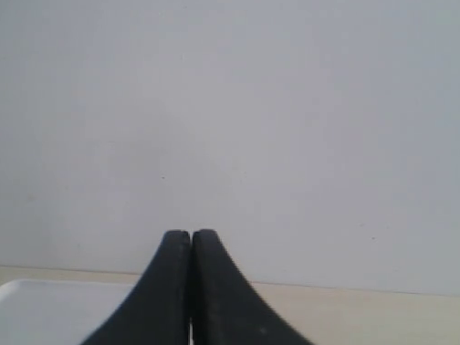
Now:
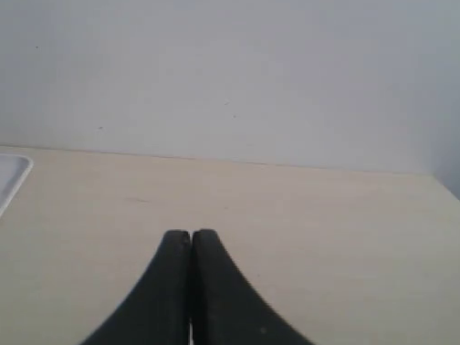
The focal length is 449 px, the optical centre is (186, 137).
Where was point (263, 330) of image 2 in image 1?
on the gripper
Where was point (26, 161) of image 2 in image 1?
hidden
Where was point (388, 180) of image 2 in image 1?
out of view
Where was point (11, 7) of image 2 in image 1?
[144, 144]
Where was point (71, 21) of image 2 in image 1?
[197, 151]
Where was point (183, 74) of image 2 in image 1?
[312, 195]
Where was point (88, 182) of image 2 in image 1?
hidden
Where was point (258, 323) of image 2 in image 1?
on the gripper
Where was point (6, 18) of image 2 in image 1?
[140, 154]
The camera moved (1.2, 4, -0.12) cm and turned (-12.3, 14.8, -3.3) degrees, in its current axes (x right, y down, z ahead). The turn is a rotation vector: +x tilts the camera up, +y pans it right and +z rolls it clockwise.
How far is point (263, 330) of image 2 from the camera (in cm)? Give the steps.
Match in image 1: it moves with the camera, so can't triangulate
Depth ≈ 7.2 cm
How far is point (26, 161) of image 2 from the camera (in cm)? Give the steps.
Match in image 1: hidden, so can't triangulate
Depth ≈ 66.6 cm
